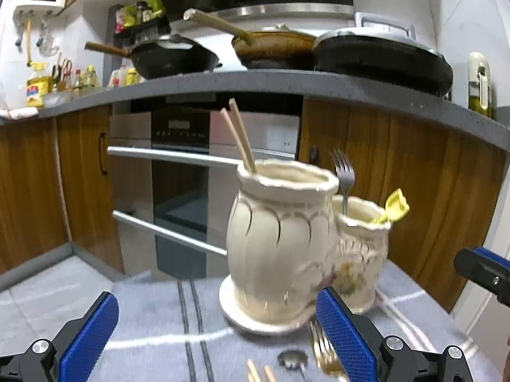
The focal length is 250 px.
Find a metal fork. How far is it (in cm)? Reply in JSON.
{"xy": [345, 172], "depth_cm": 25.5}
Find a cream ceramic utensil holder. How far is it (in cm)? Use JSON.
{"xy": [282, 234], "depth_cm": 17.4}
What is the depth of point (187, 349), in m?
0.21
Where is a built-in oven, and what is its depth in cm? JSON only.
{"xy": [162, 188], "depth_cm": 67.0}
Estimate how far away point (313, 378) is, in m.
0.18
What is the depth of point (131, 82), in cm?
121.1
